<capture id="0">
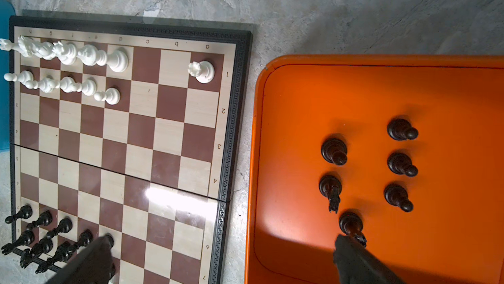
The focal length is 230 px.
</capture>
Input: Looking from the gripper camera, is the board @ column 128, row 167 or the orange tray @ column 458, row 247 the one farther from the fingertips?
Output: The orange tray.
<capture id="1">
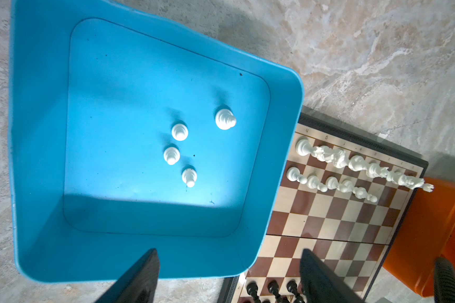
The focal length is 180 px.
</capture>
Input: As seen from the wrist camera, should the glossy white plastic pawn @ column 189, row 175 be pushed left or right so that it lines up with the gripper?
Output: Right.
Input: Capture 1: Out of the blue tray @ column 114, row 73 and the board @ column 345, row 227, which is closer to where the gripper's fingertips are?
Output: The blue tray.
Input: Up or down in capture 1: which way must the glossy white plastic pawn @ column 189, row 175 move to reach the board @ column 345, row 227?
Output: Down.
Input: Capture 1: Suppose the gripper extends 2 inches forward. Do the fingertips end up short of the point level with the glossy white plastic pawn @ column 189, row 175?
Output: Yep.
